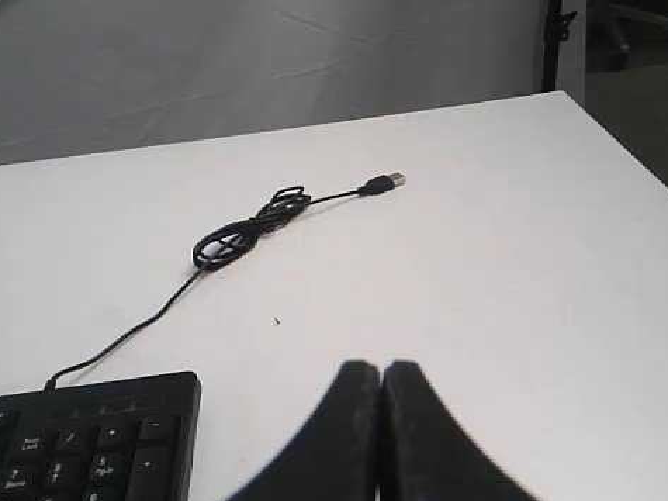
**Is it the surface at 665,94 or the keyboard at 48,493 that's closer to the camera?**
It looks like the keyboard at 48,493 is nearer.

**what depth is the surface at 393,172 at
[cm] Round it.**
About 55 centimeters.

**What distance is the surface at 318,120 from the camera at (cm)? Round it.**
Roughly 106 centimeters from the viewpoint.

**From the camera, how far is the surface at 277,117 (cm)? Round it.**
Approximately 105 centimeters.

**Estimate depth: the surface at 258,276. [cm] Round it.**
44 centimeters or so.

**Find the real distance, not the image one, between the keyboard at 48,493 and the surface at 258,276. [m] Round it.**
Approximately 0.19 meters.

